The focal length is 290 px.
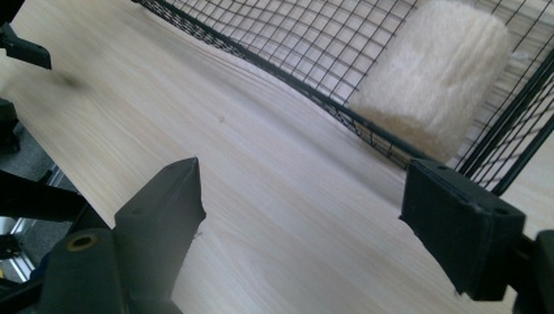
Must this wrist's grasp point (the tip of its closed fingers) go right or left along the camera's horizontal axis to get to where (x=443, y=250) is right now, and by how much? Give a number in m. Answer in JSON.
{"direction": "right", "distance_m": 0.037}

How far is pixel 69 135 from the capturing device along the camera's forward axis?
0.32 metres

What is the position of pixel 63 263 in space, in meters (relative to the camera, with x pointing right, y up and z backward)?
(-0.042, -0.021, -0.055)

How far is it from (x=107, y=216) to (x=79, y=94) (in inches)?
6.12

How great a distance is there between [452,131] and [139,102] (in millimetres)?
283

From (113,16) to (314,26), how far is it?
25.3 cm

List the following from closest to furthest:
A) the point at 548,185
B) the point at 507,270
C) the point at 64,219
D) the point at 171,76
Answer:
1. the point at 507,270
2. the point at 548,185
3. the point at 171,76
4. the point at 64,219

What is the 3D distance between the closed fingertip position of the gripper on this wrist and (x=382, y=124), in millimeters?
67

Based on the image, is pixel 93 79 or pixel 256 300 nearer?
pixel 256 300

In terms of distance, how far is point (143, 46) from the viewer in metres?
0.31

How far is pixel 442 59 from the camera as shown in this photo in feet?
0.48

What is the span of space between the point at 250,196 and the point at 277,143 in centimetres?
5.0

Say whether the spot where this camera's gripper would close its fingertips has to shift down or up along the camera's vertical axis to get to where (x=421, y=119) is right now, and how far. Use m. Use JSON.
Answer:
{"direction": "up", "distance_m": 0.025}

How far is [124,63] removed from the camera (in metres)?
0.32

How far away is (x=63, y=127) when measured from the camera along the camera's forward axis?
12.99 inches

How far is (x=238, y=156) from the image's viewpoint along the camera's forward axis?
24.6cm

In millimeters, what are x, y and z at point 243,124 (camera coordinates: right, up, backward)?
(-29, 28, -250)

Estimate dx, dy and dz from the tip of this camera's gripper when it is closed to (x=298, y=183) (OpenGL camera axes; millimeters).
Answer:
(8, -15, -111)

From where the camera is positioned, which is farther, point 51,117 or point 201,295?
point 51,117

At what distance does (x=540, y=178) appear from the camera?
175 mm

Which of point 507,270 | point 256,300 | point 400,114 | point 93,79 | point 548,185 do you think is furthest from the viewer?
point 93,79

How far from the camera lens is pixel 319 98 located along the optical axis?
14.6 centimetres

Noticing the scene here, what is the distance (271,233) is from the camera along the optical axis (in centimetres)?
22.3

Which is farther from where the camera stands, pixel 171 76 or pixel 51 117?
pixel 51 117

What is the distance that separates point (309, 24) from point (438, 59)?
0.13 m

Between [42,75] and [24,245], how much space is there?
124.3cm

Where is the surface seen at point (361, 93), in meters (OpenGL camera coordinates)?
(0.048, 0.036, -0.162)
